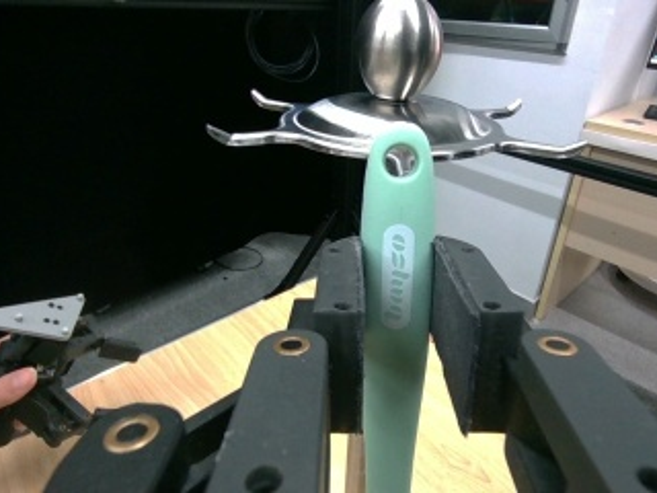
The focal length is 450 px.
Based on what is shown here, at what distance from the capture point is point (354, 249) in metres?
0.100

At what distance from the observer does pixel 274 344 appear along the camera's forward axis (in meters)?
0.071

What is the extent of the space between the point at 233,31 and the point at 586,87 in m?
1.113

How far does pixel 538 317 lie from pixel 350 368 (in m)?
1.728

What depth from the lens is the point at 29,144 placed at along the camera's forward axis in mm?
1234

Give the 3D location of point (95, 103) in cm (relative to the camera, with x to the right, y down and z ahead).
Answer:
(-65.5, -40.3, 129.9)

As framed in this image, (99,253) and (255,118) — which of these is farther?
(255,118)

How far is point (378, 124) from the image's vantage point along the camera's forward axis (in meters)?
0.146

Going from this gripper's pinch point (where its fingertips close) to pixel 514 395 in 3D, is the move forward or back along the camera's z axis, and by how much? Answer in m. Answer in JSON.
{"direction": "back", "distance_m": 0.040}

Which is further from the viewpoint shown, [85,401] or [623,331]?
[623,331]

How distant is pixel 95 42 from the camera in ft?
4.063

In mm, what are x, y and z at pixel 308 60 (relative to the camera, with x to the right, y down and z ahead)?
(-67, -668, 1608)

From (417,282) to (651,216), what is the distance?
4.762 feet

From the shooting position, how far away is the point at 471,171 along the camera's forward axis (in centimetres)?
161.3

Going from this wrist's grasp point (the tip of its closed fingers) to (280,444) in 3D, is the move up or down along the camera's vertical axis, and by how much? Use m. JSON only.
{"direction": "down", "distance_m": 0.016}

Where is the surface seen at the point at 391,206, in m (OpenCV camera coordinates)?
(0.014, -0.009, 0.096)

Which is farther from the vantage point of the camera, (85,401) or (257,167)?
(257,167)

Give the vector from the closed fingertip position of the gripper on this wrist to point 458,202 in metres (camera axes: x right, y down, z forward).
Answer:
(0.492, -0.178, 1.593)

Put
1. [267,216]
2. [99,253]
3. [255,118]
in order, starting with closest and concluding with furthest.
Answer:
[99,253] → [255,118] → [267,216]

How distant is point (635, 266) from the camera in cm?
130.0

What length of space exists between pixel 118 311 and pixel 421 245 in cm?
175.4

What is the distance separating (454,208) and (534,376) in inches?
68.64

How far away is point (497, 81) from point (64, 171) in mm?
1359

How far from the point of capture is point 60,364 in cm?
43.6

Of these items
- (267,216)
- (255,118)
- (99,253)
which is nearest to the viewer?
(99,253)

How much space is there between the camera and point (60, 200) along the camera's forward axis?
1341 millimetres

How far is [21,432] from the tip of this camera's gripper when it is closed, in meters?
0.460
